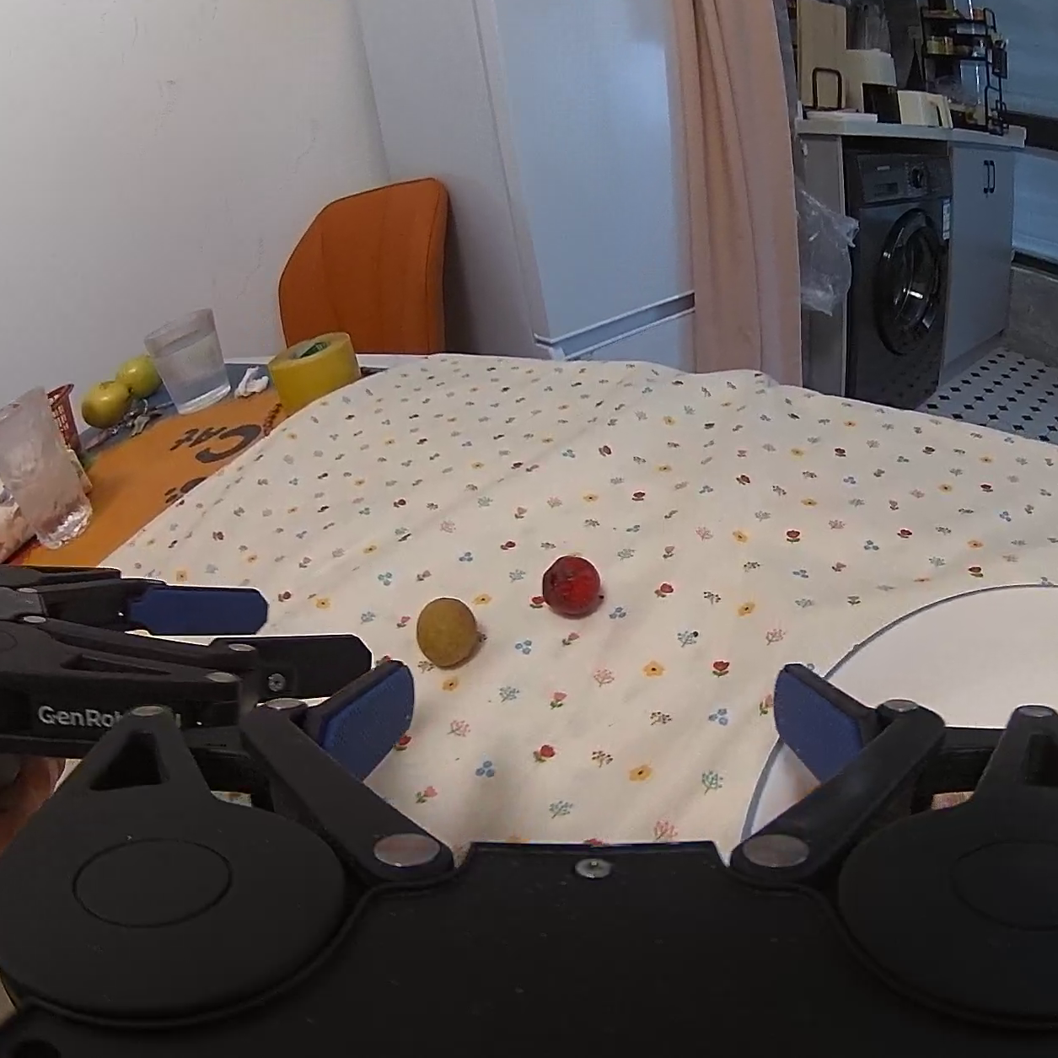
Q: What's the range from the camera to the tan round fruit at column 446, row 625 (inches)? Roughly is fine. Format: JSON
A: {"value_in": 9}
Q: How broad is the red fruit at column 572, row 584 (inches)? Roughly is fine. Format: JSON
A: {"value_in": 1}
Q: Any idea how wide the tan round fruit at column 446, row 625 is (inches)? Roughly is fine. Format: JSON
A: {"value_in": 1}
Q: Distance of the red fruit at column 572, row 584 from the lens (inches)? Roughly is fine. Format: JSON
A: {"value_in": 10}
